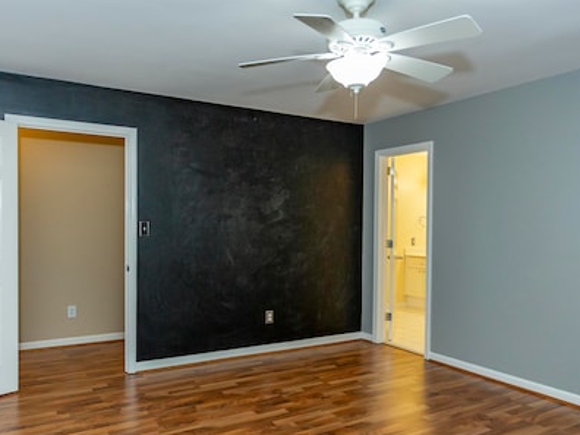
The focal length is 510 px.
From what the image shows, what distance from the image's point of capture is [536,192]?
13.2 feet

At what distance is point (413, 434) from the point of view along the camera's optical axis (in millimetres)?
3093

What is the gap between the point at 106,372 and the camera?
14.0 feet

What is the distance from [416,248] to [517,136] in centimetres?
380

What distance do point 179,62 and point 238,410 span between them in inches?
95.9

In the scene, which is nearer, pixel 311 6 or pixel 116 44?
pixel 311 6

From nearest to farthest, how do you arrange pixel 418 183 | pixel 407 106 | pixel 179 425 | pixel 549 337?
pixel 179 425 → pixel 549 337 → pixel 407 106 → pixel 418 183

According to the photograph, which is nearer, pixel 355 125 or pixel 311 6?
pixel 311 6

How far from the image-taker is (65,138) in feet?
17.0

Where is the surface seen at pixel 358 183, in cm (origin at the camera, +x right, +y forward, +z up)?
(75, 566, 36)

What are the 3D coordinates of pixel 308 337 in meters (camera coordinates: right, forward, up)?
(0.19, 5.27, -1.26)

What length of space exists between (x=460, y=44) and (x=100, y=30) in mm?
2164

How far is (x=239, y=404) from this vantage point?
3538mm

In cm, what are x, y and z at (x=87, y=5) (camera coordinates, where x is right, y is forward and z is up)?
(-105, 265, 110)

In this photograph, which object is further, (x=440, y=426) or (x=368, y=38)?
(x=440, y=426)

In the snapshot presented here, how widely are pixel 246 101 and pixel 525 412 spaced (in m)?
3.34

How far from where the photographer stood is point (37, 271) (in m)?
5.08

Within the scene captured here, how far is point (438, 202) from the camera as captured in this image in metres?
4.83

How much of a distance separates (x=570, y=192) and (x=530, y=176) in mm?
345

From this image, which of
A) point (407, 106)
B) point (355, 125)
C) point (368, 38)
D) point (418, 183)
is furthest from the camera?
point (418, 183)

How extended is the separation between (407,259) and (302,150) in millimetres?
3283

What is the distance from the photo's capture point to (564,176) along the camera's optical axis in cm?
383

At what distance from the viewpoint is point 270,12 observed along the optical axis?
2.73m
